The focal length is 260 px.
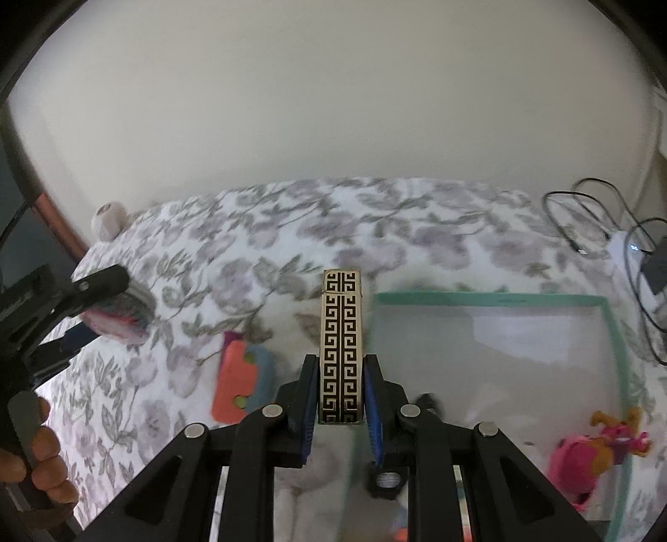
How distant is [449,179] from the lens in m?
0.36

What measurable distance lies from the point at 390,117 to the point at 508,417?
0.38 metres

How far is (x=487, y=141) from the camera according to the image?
29.8 centimetres

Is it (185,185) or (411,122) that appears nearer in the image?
(411,122)

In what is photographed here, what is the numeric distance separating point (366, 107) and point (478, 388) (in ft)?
1.21

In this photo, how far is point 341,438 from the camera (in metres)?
0.16

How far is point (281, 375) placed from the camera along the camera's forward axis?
19.9cm

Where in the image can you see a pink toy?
(593,447)

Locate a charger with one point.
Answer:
[626, 246]

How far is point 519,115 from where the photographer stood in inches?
9.81

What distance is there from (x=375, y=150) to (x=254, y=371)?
0.34 m

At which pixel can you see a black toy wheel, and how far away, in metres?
(385, 477), 0.107 metres

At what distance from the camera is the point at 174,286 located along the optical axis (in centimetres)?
30.1

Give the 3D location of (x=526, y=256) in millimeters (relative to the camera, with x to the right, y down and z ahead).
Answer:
(208, -21, 222)

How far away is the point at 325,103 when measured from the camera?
32.7 cm

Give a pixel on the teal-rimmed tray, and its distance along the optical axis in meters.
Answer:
(480, 297), 0.179 meters

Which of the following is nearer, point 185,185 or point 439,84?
point 439,84

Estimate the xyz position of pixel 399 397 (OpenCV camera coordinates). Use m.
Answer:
(0.025, 0.048, 0.087)

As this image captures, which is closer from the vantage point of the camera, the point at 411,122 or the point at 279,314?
the point at 279,314

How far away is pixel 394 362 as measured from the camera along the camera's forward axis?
18.5cm

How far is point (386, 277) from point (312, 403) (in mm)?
170
